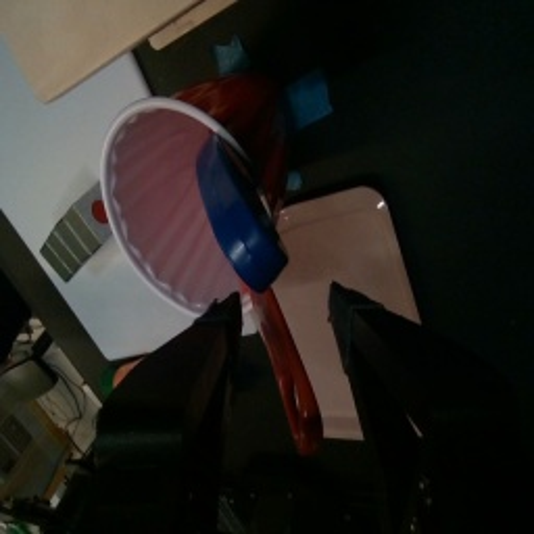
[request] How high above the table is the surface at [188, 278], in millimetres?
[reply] Its height is 84 millimeters.
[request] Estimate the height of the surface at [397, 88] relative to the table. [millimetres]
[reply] It's 0 millimeters up.
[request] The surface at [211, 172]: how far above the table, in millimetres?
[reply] It's 125 millimeters up.
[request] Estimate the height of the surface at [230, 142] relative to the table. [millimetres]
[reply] Its height is 104 millimeters.
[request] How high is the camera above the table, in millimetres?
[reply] It's 223 millimeters up.
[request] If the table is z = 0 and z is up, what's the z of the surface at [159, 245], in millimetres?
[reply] It's 82 millimeters up.
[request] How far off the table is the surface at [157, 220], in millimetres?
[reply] Its height is 75 millimeters.
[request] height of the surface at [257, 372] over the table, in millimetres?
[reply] Its height is 0 millimeters.
